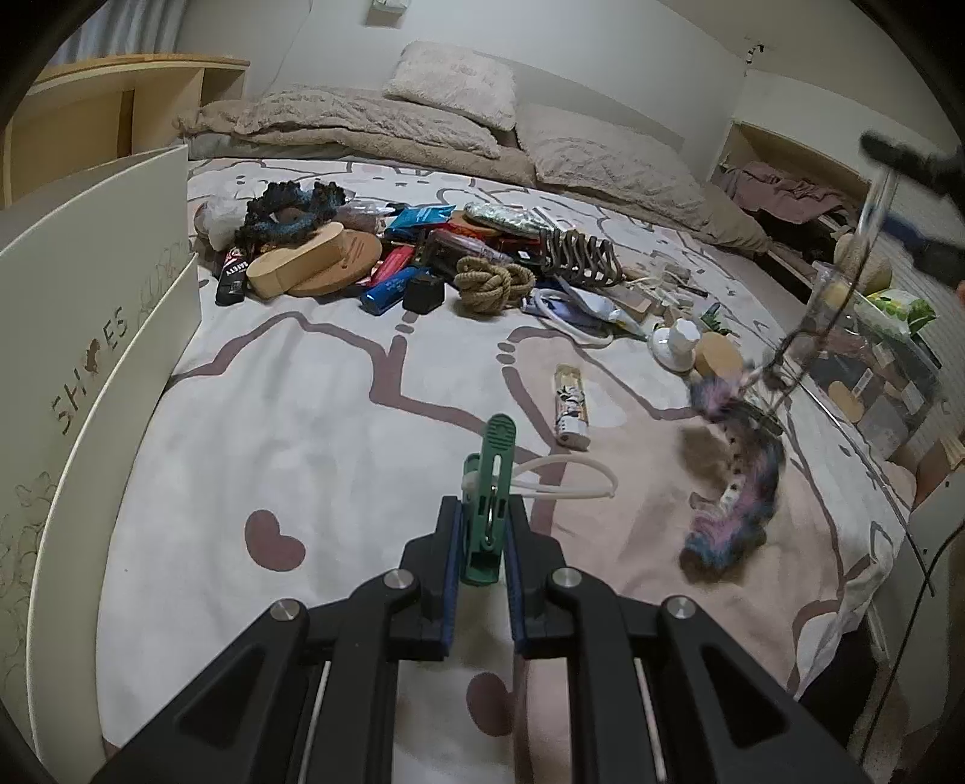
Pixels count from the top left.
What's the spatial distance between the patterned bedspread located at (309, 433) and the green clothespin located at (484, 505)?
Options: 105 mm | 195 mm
105 mm
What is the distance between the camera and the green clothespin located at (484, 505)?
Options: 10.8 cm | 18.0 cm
10.8 cm
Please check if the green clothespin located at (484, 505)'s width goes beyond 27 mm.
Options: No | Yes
No
